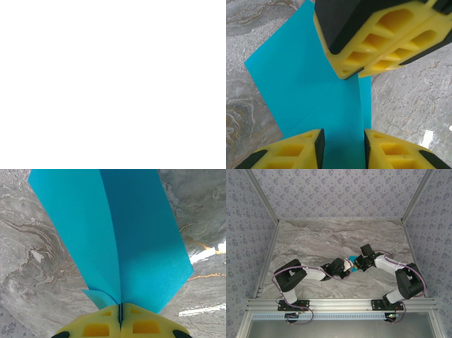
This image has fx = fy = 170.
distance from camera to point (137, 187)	7.8 cm
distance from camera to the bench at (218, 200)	7.0 cm
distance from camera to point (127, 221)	9.0 cm
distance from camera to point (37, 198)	13.4 cm
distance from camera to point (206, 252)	8.8 cm
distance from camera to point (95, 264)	13.4 cm
